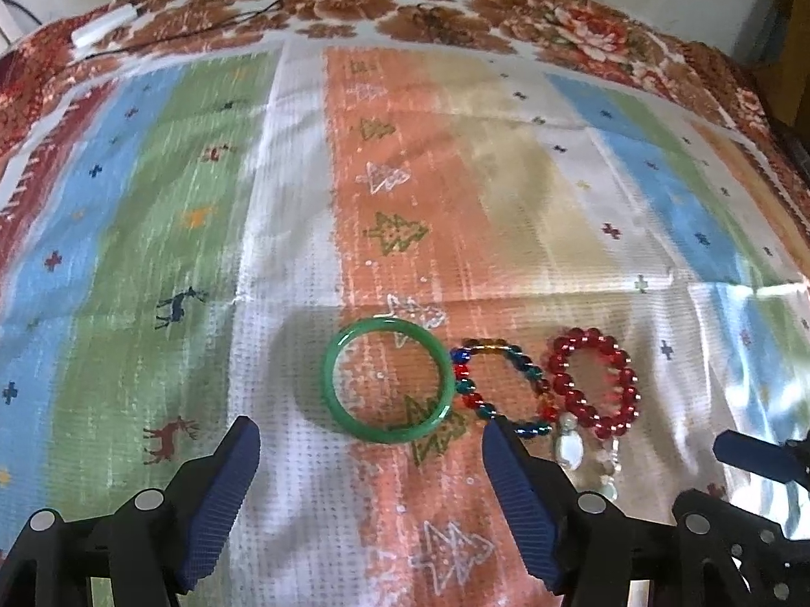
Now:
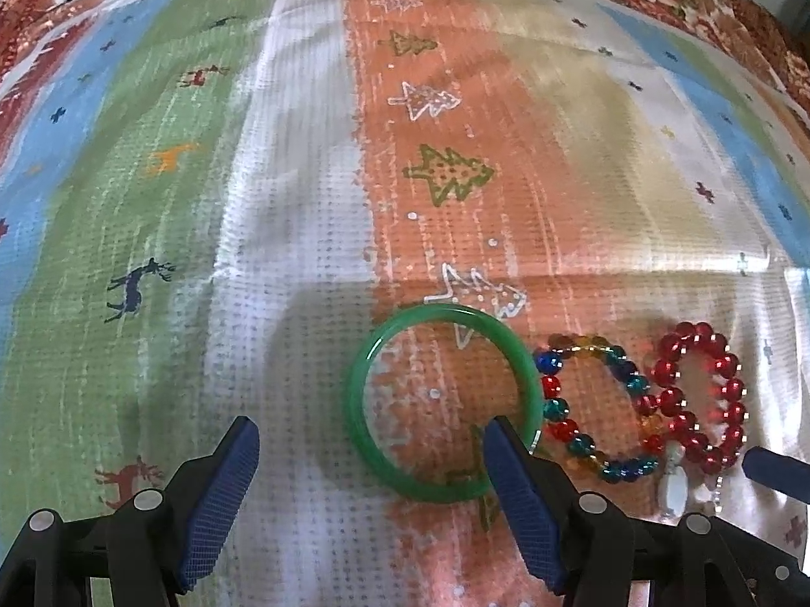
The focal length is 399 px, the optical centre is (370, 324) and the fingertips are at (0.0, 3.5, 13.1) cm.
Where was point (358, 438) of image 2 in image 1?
[330, 402]
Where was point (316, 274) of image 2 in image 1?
[304, 300]
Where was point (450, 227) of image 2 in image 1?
[394, 270]
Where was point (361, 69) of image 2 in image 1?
[337, 152]
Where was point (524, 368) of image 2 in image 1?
[443, 361]
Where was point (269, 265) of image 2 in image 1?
[272, 294]
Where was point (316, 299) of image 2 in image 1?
[304, 316]
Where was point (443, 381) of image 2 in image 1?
[386, 367]
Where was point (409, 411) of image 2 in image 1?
[363, 386]
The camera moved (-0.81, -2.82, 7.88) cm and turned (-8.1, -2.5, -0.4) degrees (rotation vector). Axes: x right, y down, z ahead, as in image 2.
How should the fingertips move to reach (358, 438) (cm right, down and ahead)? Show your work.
Match in image 1: (330, 402)
Lens distortion: small
With the camera's turn undone = (330, 402) rotated by (8.1, 2.5, 0.4) degrees = (348, 344)
Parallax in y = 344 - 438 = -94 px
Pixels from centre = 344 - 324 = 20 px
Depth = (focal length * move down - pixels from centre * move ahead) / parallax = (399 * (-2.82) - 20 * 7.88) / (-94) = (-1125.18 - 157.6) / (-94) = -1282.78 / (-94) = 13.6 cm
Right of the camera = (x - centre x) * depth / focal length = (358 - 370) * 13.6 / 399 = -0.4 cm
Down from the camera = (y - centre y) * depth / focal length = (438 - 324) * 13.6 / 399 = 3.9 cm
Offset = (right, down, depth) - fingertips = (-0.4, 3.9, 13.6) - (0.0, 3.5, 13.1) = (-0.4, 0.4, 0.5) cm
Between the fingers? yes
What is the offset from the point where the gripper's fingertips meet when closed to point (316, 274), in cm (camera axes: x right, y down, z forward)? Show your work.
Match in image 1: (304, 300)
Lens distortion: small
With the camera's turn undone = (304, 300) rotated by (8.1, 2.5, 0.4) degrees = (321, 242)
Parallax in y = 242 - 274 = -32 px
Pixels from centre = 242 - 324 = -82 px
Depth = (focal length * move down - pixels from centre * move ahead) / parallax = (399 * (-2.82) - (-82) * 7.88) / (-32) = (-1125.18 - (-646.16)) / (-32) = -479.02 / (-32) = 15.0 cm
Right of the camera = (x - centre x) * depth / focal length = (316 - 370) * 15.0 / 399 = -2.0 cm
Down from the camera = (y - centre y) * depth / focal length = (274 - 324) * 15.0 / 399 = -1.9 cm
Offset = (right, down, depth) - fingertips = (-2.0, -1.9, 15.0) - (0.0, 3.5, 13.1) = (-2.0, -5.4, 1.9) cm
Between the fingers? no
